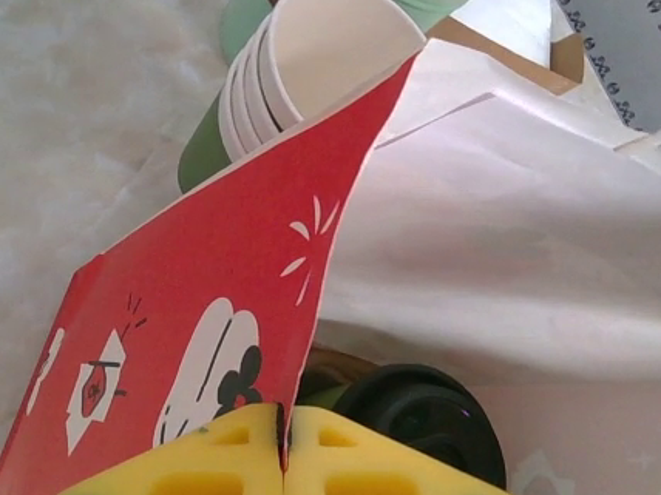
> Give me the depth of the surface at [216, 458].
approx. 75 mm
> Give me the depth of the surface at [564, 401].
approx. 267 mm
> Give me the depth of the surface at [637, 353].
approx. 233 mm
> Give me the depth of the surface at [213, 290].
approx. 129 mm
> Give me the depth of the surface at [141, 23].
approx. 373 mm
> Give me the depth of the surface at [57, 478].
approx. 178 mm
